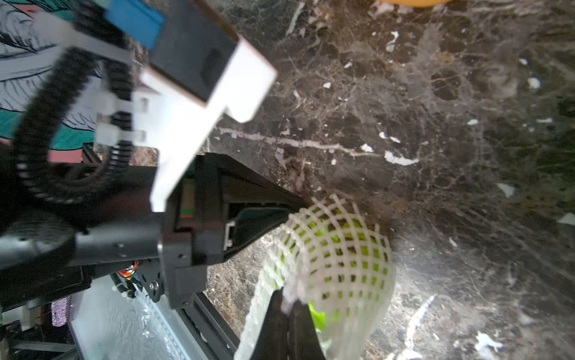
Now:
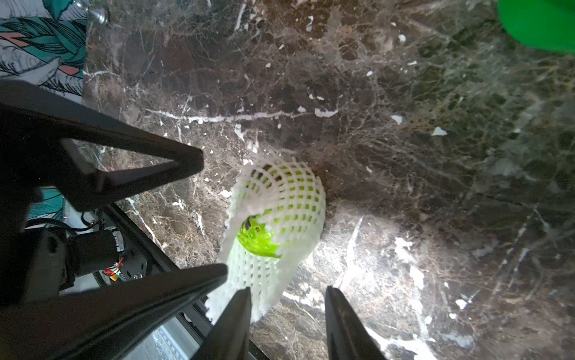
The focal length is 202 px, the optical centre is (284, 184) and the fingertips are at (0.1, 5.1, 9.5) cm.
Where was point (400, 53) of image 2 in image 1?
[527, 103]
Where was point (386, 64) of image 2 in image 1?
[501, 114]
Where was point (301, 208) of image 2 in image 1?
[366, 282]
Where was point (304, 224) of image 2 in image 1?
[368, 304]
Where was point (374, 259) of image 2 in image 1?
[443, 347]
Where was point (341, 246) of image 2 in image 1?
[400, 320]
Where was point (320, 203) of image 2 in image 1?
[388, 275]
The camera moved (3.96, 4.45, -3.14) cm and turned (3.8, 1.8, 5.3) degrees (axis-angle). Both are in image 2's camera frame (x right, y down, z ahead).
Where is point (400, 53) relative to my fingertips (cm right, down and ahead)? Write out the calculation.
In image 1: (527, 103)
Lens distortion: small
With the camera's turn undone = (527, 103) rotated by (-3.8, -1.8, -5.3) degrees = (499, 100)
Shift in x = 499 - 400 = 99 px
Pixels from centre = 499 - 284 = 215 px
Depth = (focal length * move right - pixels from centre * move ahead) / shift = (202 * 3.96 - 215 * (-3.14)) / 99 = (799.92 - (-675.1)) / 99 = 1475.02 / 99 = 14.9 cm
Right of the camera ~ 8.6 cm
Down from the camera ~ -9.1 cm
Offset = (right, down, depth) - fingertips = (8.6, -9.1, 14.9) - (0.1, 5.1, 9.5) = (8.5, -14.2, 5.4) cm
Between the fingers? no
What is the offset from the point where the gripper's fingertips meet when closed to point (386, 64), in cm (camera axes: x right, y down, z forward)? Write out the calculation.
In image 1: (501, 114)
Lens distortion: small
With the camera's turn undone = (501, 114) rotated by (-3.8, -1.8, -5.3) degrees = (477, 112)
Shift in x = 477 - 386 = 91 px
Pixels from centre = 477 - 284 = 193 px
Depth = (focal length * move right - pixels from centre * move ahead) / shift = (202 * 3.96 - 193 * (-3.14)) / 91 = (799.92 - (-606.02)) / 91 = 1405.94 / 91 = 15.4 cm
Right of the camera ~ 7.7 cm
Down from the camera ~ -8.6 cm
Offset = (right, down, depth) - fingertips = (7.7, -8.6, 15.4) - (0.1, 5.1, 9.5) = (7.6, -13.7, 5.9) cm
Between the fingers? no
